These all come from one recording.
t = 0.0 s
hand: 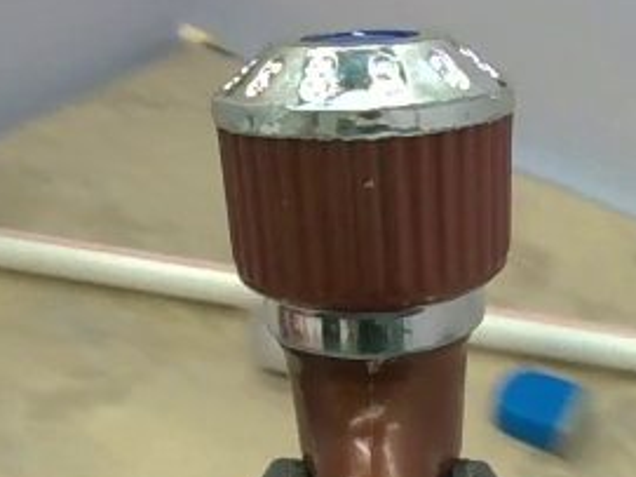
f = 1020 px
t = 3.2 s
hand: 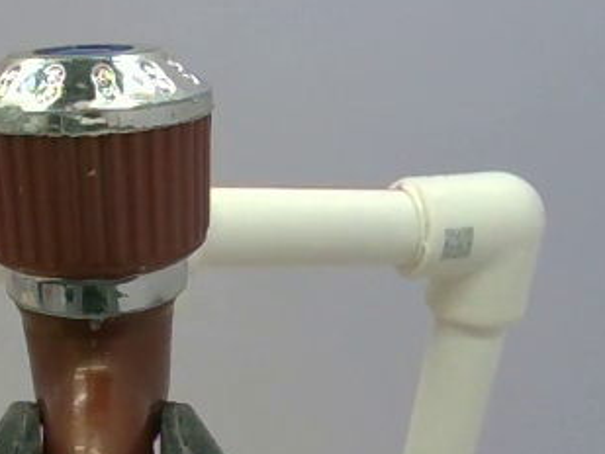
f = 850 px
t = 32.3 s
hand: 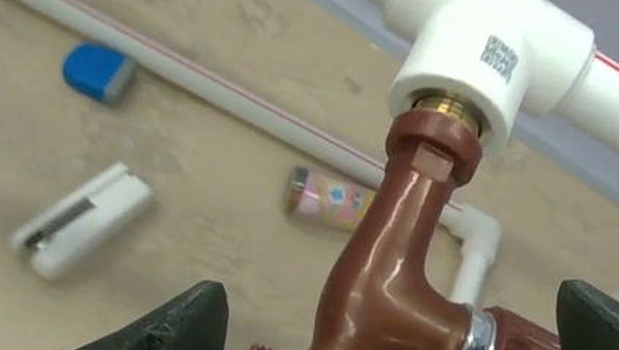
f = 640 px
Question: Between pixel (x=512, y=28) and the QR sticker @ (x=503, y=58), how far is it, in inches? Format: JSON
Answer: {"value_in": 0.5}

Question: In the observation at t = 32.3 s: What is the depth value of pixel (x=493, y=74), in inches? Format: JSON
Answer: {"value_in": 7.0}

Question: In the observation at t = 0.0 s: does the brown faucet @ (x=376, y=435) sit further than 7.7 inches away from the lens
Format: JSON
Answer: {"value": false}

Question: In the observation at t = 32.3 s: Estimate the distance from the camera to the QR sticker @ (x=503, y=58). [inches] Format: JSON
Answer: {"value_in": 7.1}

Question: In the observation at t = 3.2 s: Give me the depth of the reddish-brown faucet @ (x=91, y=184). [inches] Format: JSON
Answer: {"value_in": 4.5}

